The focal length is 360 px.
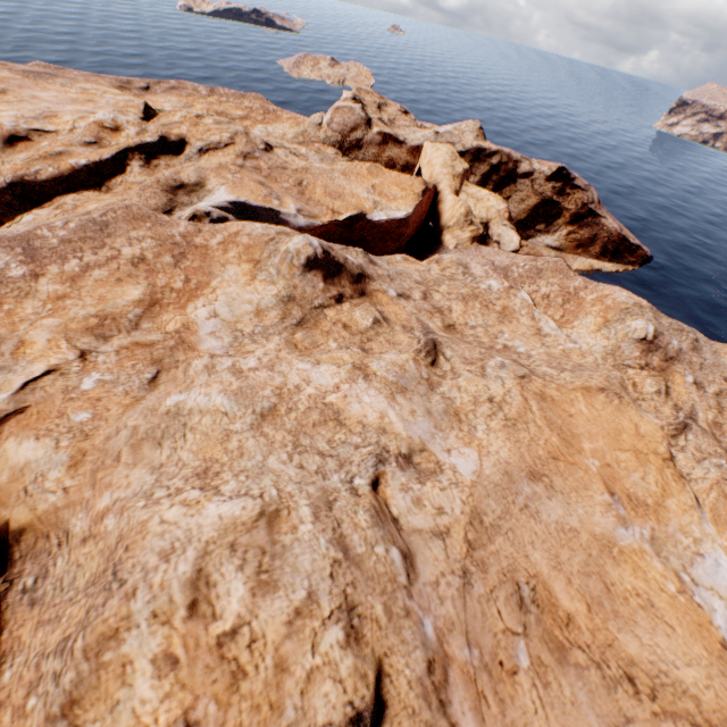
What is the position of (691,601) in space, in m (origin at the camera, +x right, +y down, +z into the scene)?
(11.47, 8.33, 12.72)

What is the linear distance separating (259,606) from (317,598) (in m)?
1.46

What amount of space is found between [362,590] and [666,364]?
31.3 meters

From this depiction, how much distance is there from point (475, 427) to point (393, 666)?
9255 mm

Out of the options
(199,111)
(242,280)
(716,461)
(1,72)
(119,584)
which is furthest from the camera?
(199,111)

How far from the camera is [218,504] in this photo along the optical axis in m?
10.7

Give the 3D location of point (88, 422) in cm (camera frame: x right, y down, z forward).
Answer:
(-1070, 227, 1412)

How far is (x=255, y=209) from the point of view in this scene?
26.4m

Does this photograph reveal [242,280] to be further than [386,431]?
Yes

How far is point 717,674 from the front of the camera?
1096 cm

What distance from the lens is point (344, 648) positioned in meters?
9.09

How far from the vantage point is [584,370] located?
18.9 m

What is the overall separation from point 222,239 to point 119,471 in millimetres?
15231

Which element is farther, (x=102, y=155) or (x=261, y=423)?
(x=102, y=155)

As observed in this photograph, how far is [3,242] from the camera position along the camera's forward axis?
696 inches

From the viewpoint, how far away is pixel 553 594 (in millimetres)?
12352

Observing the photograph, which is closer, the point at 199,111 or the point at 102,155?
the point at 102,155

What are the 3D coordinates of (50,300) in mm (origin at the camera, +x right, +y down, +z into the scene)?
(-14461, -2913, 16797)

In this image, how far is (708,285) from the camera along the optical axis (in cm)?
5578

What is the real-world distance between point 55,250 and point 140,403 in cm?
1034

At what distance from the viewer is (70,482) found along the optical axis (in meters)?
12.1

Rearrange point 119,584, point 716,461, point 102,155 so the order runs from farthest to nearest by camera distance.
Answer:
point 102,155, point 716,461, point 119,584

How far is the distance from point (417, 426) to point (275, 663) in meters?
9.26
